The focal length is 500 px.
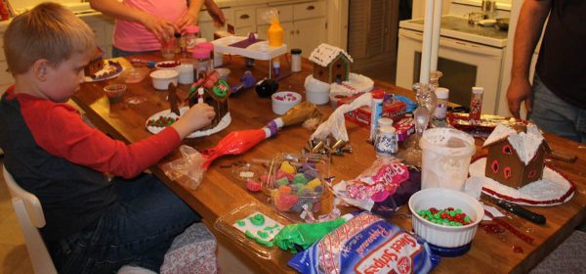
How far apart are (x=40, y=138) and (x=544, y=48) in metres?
1.78

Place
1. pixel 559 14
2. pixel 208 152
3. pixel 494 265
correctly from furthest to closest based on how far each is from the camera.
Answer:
1. pixel 559 14
2. pixel 208 152
3. pixel 494 265

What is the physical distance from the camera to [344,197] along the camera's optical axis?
1183 millimetres

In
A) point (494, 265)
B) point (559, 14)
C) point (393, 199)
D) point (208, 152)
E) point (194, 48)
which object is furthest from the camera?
point (194, 48)

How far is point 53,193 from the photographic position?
137 centimetres

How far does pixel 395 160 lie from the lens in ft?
4.37

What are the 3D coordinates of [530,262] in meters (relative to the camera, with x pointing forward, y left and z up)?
(1.03, -0.49, -0.26)

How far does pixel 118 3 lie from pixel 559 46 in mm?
1938

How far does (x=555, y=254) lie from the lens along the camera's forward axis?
167 cm

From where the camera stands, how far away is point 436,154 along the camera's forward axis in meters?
1.16

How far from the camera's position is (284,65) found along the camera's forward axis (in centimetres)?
239

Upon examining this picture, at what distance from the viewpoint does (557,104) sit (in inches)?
73.0

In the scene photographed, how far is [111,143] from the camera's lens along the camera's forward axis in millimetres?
1383

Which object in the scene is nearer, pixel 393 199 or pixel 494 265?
pixel 494 265

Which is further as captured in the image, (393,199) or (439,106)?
(439,106)

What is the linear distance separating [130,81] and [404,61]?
82.3 inches

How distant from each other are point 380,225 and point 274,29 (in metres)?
1.36

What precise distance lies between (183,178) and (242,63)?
1.19 meters

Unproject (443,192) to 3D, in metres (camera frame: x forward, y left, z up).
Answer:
(1.10, -0.33, -0.12)

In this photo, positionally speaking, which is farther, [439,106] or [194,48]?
[194,48]

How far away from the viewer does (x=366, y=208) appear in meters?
1.15

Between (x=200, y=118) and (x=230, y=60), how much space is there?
0.97 m

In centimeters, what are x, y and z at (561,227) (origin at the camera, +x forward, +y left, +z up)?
(111, -59, -20)
